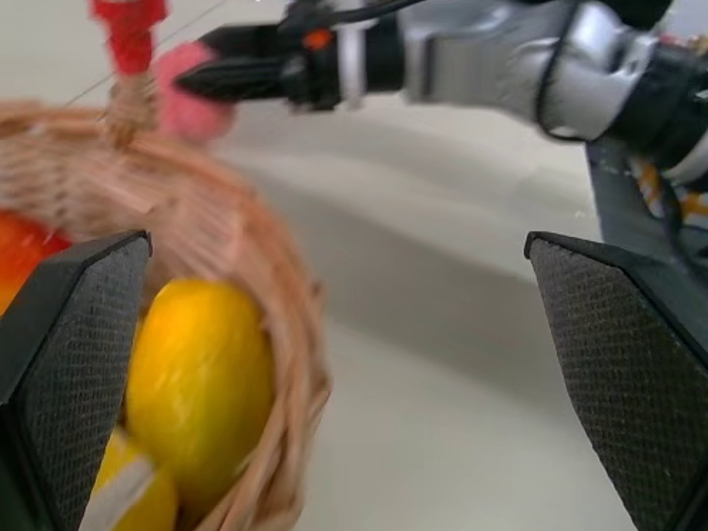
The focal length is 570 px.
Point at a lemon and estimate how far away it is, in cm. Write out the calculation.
Location: (200, 366)
Edges: (184, 506), (216, 281)
Apparent size = sqrt((216 - 184)^2 + (506 - 281)^2) = 227 px
True size: about 7.4 cm
Depth = focal length * true size / apparent size = 570 * 7.4 / 227 = 18.6 cm
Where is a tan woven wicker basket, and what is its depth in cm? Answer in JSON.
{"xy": [39, 162], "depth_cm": 23.4}
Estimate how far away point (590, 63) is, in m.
0.279
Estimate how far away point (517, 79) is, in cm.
29.5
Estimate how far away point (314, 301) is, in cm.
16.8
